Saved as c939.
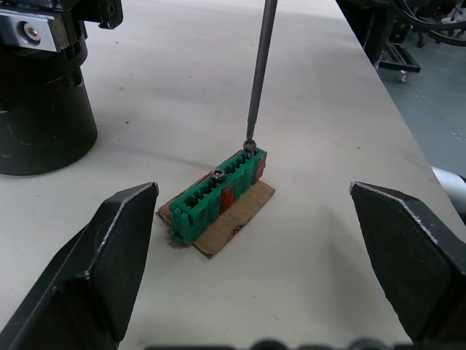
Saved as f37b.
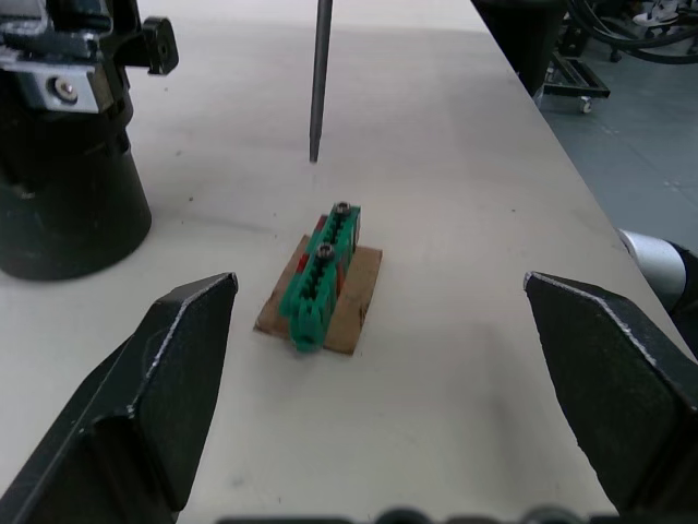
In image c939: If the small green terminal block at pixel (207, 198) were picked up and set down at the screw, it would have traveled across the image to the left.
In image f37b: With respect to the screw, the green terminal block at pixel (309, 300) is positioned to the right in the frame.
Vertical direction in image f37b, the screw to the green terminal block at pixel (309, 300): down.
